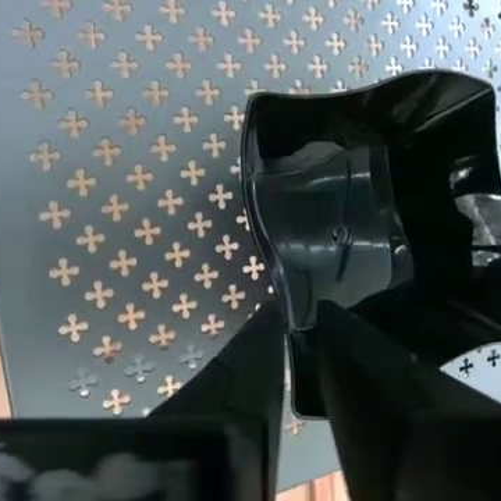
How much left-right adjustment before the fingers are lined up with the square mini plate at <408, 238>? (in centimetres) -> It's 3.4 cm right.
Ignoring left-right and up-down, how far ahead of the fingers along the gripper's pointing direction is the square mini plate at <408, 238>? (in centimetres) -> About 3.7 cm.
